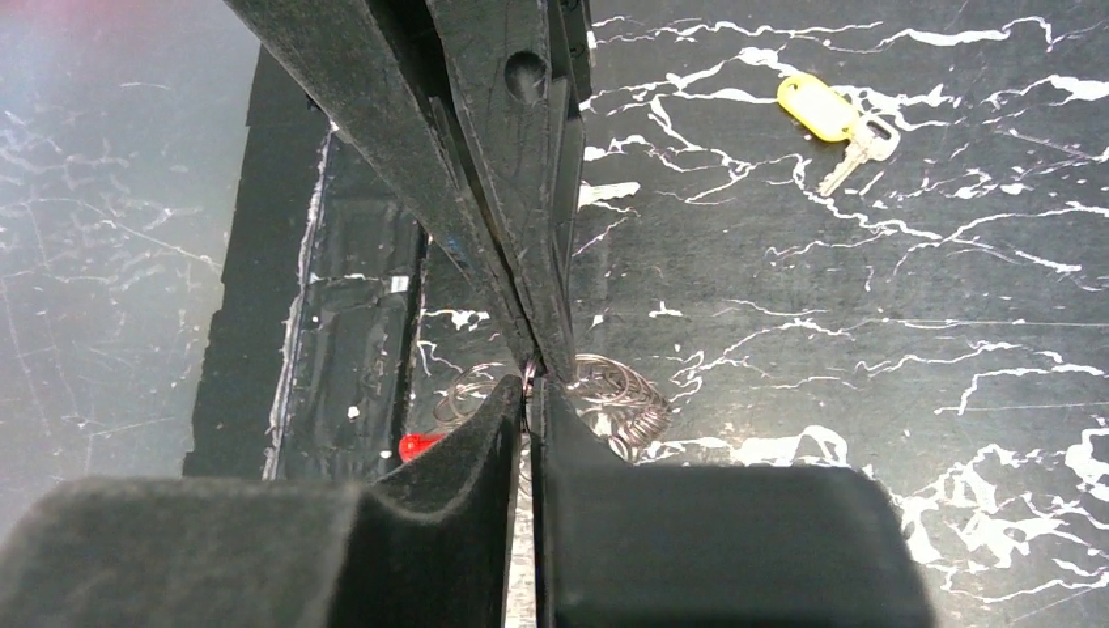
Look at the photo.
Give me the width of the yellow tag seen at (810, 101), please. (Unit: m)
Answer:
0.024 metres
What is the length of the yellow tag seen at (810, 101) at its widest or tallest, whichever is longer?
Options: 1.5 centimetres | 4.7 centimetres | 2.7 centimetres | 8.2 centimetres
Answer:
4.7 centimetres
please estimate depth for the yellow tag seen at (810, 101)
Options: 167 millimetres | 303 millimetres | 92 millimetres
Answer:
303 millimetres
